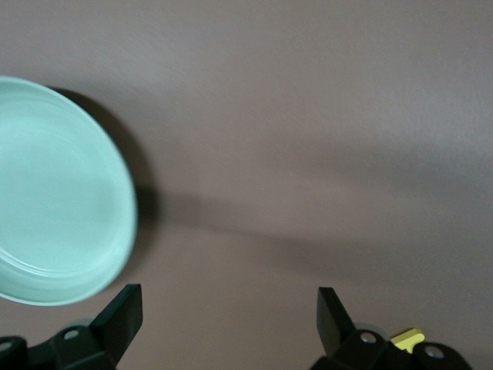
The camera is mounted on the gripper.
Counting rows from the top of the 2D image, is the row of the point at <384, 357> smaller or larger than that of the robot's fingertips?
The row number is larger for the point at <384, 357>.

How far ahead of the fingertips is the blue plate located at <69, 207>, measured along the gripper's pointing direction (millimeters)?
Approximately 111mm.

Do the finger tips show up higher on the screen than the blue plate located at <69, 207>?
No.

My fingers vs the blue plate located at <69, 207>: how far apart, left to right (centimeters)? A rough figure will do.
It comes to 15cm left.

